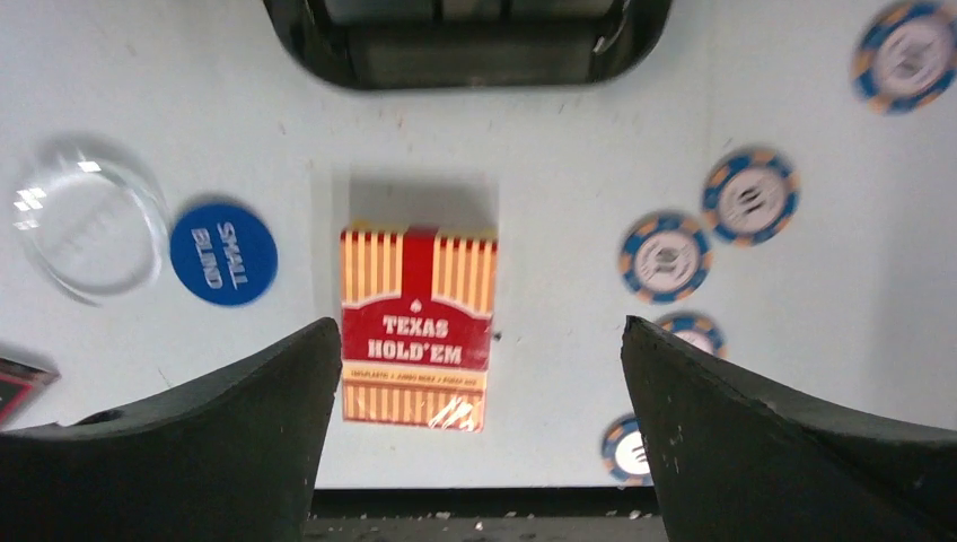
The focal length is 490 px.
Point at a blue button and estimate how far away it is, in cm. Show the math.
Position in the image: (224, 254)
Edge pixels: (170, 254), (277, 254)
Apparent size = 277 - 170 = 107 px
Physical size: about 4.9 cm
Distance from the camera = focal length * physical size / apparent size = 490 * 4.9 / 107 = 22.4 cm
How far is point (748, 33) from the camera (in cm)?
19.0
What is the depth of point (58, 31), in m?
0.20
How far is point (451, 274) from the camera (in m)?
0.20
